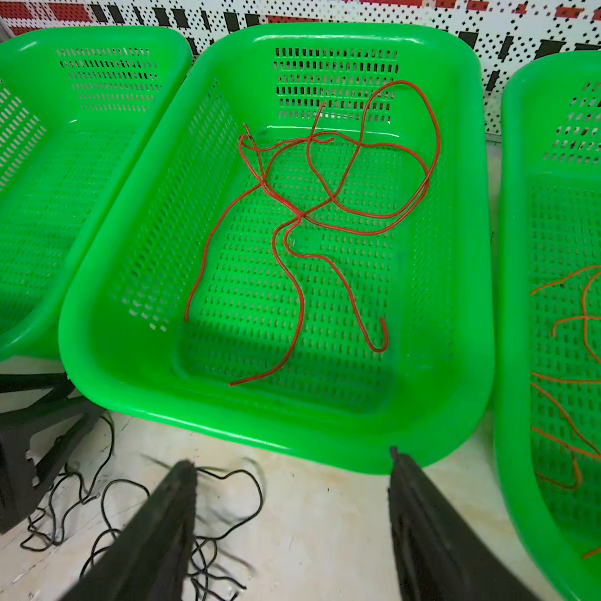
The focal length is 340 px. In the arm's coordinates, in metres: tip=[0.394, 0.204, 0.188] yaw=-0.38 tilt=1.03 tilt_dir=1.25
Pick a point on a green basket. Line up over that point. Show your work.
Green basket: at (350, 401)
Where the gripper would land: (314, 507)
Offset right in the picture ≈ 0.033 m
Offset up in the picture ≈ 0.066 m
Picture right, in the arm's axes = (cos(yaw), sin(yaw)) = (cos(-0.38), sin(-0.38)) = (0.929, -0.371)
Picture up, in the arm's axes = (-sin(yaw), cos(yaw)) = (0.371, 0.929)
Move = offset right * picture right + offset up * picture up = 0.033 * (0.929, -0.371) + 0.066 * (0.371, 0.929) = (0.055, 0.049) m
Goal = tip + move = (0.394, 0.204) + (0.055, 0.049) = (0.449, 0.253) m
Distance to move = sqrt(0.055^2 + 0.049^2) = 0.074 m
Lined up already (within 0.02 m)? 0.074 >= 0.02, so no
